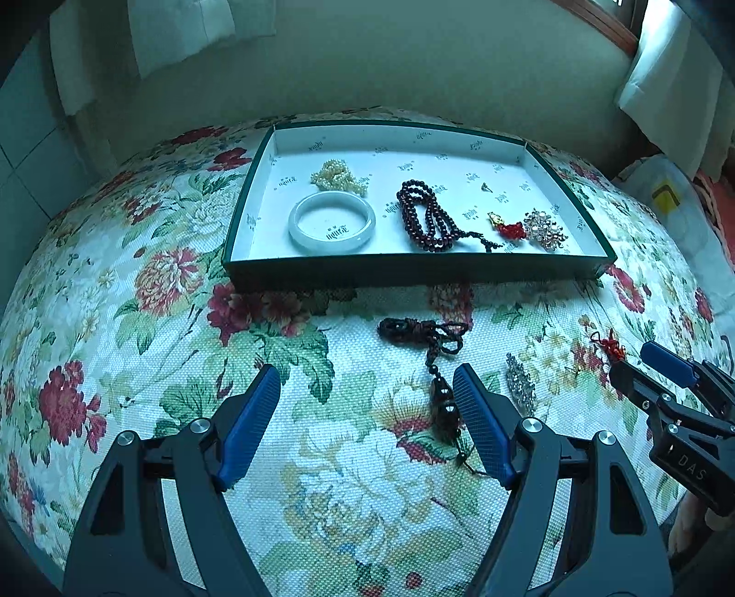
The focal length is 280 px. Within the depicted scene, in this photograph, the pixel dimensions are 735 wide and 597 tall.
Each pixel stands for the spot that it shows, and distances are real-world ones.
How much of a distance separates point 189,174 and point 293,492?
0.342 meters

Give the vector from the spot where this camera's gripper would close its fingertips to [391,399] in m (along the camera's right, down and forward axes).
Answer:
(0.014, 0.024, 0.022)

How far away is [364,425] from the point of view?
0.471ft

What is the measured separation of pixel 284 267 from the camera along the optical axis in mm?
161

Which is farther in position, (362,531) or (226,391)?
(226,391)

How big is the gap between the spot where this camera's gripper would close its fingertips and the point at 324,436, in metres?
0.047

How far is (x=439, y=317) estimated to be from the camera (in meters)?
0.184

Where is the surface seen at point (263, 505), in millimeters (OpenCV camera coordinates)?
(-55, 111, 113)

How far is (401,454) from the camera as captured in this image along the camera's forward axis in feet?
0.443

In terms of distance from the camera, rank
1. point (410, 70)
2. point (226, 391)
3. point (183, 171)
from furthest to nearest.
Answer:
point (410, 70) → point (183, 171) → point (226, 391)

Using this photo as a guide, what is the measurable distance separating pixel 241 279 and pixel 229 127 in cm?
39.0

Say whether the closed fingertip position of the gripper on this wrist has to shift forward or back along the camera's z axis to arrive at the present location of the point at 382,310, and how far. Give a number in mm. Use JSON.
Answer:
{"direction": "forward", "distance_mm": 54}

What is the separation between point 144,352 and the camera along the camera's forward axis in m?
0.152

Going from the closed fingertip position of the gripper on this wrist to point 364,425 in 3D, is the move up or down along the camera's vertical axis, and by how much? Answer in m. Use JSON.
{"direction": "down", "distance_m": 0.036}

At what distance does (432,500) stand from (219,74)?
2.082ft

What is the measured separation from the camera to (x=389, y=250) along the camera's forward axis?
0.211 meters

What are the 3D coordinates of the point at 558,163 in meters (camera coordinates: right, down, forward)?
(0.368, -0.256, 0.407)

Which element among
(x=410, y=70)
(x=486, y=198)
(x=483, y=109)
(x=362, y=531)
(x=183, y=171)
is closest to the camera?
(x=362, y=531)

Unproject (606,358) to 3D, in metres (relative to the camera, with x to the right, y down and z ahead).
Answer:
(0.200, 0.052, 0.170)

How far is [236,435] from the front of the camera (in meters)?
0.071

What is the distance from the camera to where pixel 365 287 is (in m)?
0.193

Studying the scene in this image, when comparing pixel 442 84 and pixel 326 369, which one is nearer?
pixel 326 369

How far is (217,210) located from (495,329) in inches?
10.16

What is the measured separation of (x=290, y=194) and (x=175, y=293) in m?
0.135

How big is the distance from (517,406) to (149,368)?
24.4cm

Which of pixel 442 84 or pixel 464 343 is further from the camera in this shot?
pixel 442 84

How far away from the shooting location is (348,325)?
177 millimetres
